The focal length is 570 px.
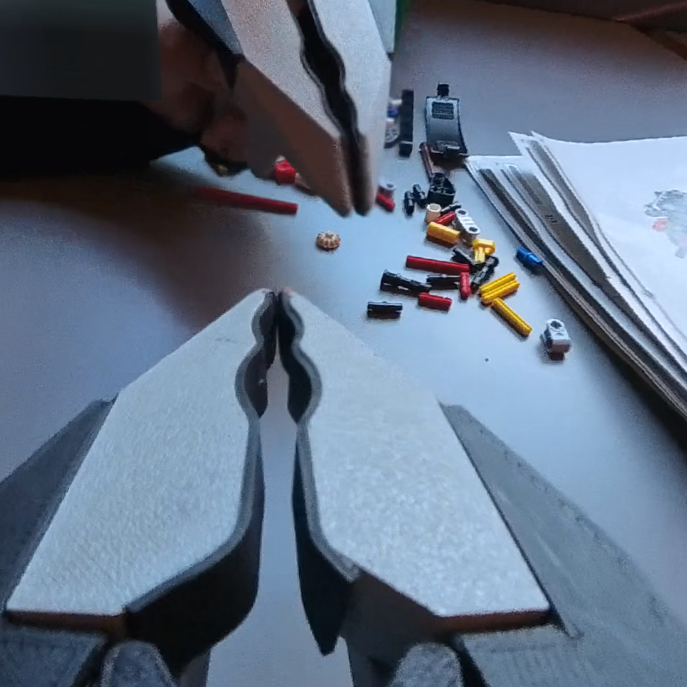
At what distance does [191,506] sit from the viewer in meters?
0.075

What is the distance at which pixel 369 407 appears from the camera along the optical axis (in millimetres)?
96

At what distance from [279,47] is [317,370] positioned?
5.87 inches

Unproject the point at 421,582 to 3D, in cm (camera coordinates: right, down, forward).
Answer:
(0.9, 2.8, 6.9)

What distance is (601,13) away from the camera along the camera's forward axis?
0.598 meters

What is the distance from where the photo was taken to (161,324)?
0.253 metres

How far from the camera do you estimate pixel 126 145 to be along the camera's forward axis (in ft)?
1.062

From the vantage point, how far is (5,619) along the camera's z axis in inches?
2.33

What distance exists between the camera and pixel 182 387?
0.317 feet

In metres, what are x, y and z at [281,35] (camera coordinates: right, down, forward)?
(-0.023, -0.111, 0.206)

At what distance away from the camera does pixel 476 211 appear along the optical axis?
0.343 metres

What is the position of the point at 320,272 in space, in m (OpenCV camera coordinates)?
(-0.014, -0.036, 0.290)

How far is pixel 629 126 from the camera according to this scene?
0.438 m
